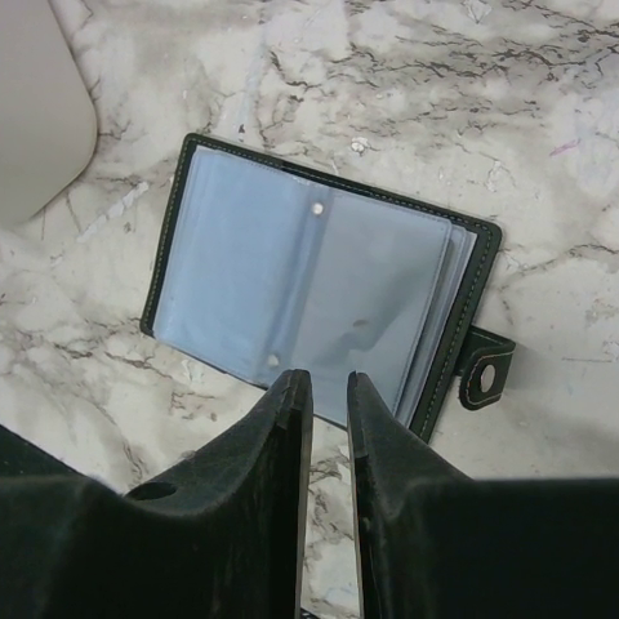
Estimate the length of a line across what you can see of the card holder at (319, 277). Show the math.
Real size ≈ 8.2 cm
Edges: (311, 371), (366, 187)
Size in the image = √((366 - 311)² + (371 - 187)²) = 192 px
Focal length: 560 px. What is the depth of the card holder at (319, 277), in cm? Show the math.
Depth = focal length × real size / size in the image = 560 × 8.2 / 192 = 23.9 cm
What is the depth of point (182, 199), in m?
0.271
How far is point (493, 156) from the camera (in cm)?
21.7
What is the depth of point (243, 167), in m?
0.251
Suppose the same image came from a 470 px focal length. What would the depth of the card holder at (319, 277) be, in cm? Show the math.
Depth = focal length × real size / size in the image = 470 × 8.2 / 192 = 20.1 cm
